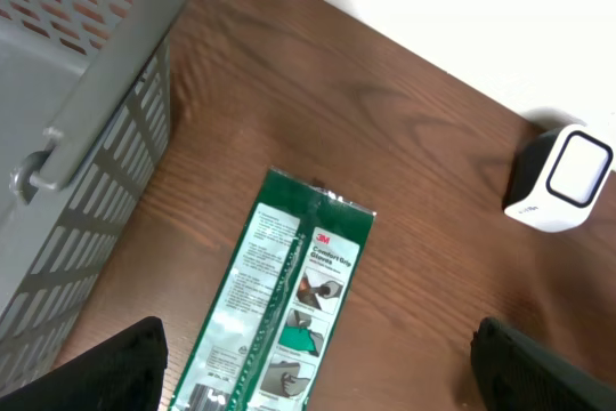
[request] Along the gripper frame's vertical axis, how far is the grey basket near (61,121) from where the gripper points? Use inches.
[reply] Up by 1.6 in.
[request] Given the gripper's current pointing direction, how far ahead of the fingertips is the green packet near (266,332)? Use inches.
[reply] Roughly 8.8 in.
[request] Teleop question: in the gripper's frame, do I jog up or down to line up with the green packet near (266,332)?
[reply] Down.
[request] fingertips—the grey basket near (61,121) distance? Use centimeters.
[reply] Roughly 12.2 cm.
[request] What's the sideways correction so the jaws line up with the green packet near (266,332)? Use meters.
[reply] Left by 0.055 m.
